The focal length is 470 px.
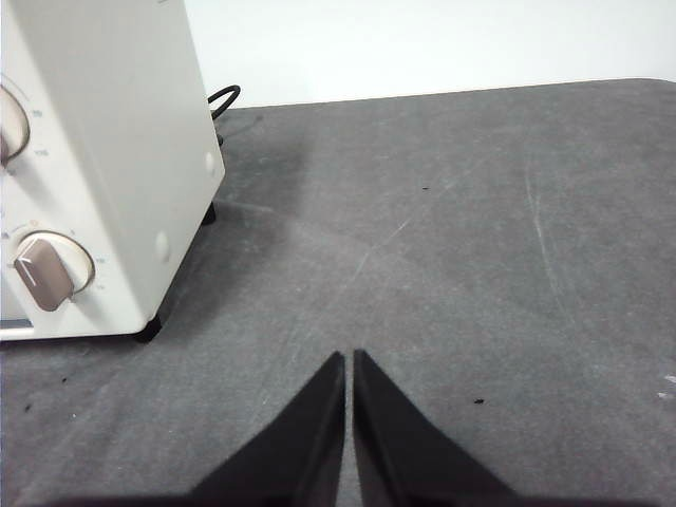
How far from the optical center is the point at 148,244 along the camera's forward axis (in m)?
0.272

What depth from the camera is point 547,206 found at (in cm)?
40.4

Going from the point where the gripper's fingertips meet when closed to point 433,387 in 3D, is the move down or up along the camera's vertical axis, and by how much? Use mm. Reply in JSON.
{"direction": "down", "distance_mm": 43}

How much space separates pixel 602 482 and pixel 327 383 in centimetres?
17.3

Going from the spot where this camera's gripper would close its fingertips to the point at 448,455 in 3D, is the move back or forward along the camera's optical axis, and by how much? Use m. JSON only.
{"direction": "back", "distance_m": 0.049}

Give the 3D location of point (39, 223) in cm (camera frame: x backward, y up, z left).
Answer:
(-22.8, 1.4, 14.6)

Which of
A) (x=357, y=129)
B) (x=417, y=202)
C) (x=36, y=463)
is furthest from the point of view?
(x=357, y=129)

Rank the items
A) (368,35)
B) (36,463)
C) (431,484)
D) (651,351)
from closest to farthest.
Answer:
(431,484) < (36,463) < (651,351) < (368,35)

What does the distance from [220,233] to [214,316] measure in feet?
0.355

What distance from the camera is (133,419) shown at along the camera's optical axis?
0.834ft

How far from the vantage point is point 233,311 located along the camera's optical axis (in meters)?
0.323

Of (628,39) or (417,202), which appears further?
(628,39)

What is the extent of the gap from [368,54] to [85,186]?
0.521 metres

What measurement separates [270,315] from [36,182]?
0.503 feet

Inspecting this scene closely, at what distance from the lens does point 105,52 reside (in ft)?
0.781

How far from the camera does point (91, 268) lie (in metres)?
0.243

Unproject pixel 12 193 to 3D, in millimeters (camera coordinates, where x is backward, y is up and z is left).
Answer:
(-218, 27, 153)

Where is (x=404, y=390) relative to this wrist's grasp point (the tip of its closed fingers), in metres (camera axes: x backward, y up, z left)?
(-0.133, -0.045, -0.030)

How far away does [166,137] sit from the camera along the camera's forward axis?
12.12 inches

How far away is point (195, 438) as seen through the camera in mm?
242

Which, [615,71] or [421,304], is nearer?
[421,304]

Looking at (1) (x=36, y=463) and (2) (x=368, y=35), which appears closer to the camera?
(1) (x=36, y=463)

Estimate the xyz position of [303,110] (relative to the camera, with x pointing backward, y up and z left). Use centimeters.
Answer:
(-67.5, 20.1, 6.1)

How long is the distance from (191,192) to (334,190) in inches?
6.01

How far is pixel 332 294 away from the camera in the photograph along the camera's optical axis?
329 mm

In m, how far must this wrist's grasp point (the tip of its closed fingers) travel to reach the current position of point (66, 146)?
0.166

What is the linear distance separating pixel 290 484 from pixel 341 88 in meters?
0.670
